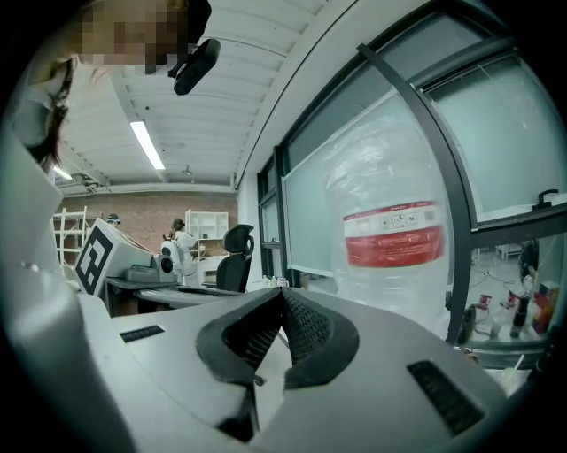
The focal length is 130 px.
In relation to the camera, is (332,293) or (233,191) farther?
(233,191)

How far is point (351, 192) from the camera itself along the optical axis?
9.10 inches

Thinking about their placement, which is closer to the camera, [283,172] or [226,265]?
[226,265]

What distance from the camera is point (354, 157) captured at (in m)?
0.216

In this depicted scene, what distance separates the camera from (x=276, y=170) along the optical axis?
1819 mm

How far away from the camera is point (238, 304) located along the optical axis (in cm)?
7.8

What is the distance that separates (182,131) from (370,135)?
8.063ft

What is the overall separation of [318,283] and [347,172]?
1445 millimetres

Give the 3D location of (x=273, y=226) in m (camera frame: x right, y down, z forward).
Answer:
(-0.177, 0.053, 2.171)

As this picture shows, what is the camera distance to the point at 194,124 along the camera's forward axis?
1.433 meters

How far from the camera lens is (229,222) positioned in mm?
3138

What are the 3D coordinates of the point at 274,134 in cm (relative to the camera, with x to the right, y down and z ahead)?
(-13.6, -122.8, 162.8)

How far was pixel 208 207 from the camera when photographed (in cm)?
297.1

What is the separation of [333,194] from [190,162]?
3.056 meters

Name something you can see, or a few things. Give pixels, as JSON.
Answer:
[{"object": "water bottle", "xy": [390, 160]}]

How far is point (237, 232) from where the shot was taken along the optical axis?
747 millimetres

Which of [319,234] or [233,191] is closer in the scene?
[319,234]

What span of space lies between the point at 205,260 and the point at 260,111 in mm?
2953
